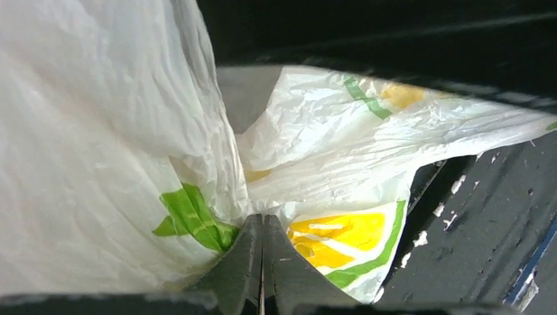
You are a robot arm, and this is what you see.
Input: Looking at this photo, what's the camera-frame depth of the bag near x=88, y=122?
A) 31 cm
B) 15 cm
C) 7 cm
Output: B)
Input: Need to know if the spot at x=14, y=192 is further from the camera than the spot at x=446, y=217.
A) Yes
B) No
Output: B)
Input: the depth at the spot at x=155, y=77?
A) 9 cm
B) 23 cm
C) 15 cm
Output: C)
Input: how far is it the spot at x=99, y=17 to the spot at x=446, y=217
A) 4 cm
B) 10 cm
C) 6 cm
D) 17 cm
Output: D)
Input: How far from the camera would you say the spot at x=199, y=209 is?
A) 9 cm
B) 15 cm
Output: B)
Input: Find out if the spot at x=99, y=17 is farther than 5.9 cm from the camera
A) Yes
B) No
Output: A)
